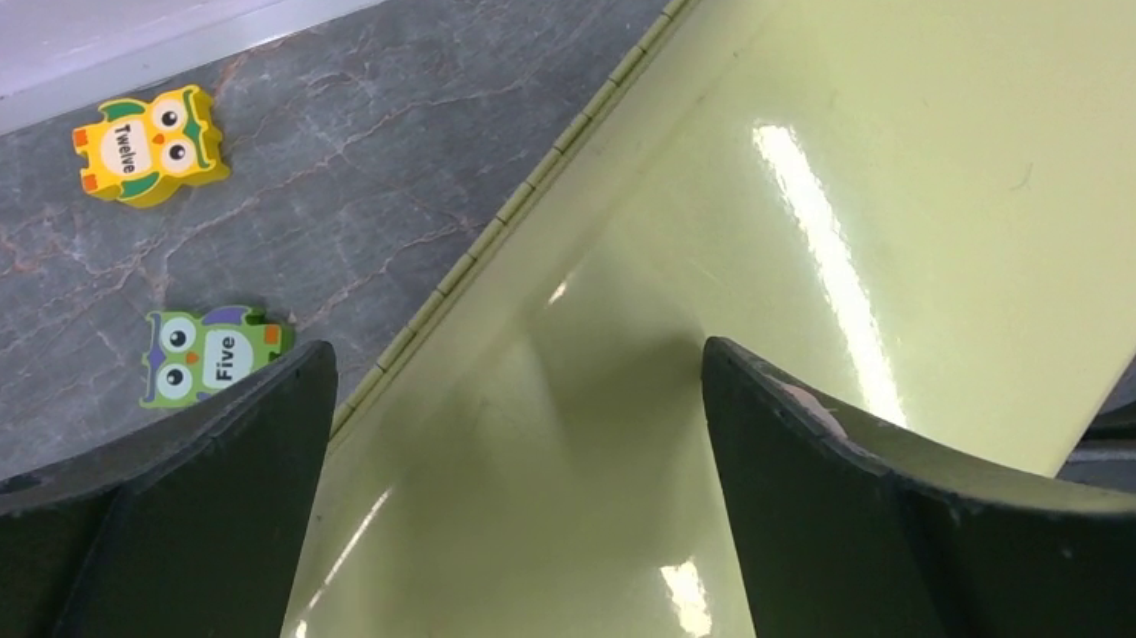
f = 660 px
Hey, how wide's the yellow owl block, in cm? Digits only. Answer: 6.7
